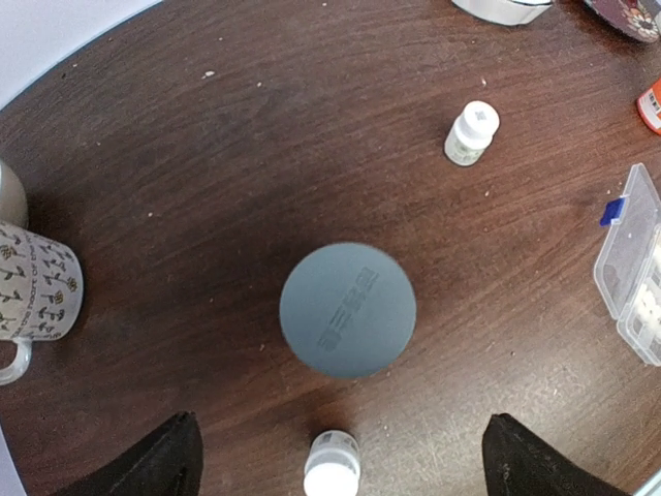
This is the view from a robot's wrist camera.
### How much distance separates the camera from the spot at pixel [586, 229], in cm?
approx. 24.0 centimetres

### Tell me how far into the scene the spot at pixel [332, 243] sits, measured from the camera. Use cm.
approx. 24.3 centimetres

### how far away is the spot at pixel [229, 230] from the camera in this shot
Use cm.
approx. 24.7 centimetres

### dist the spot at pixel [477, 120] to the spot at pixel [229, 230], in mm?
approx. 191 millimetres

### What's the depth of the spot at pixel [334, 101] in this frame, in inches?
approx. 10.5 inches

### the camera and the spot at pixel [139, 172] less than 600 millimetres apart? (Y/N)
Y

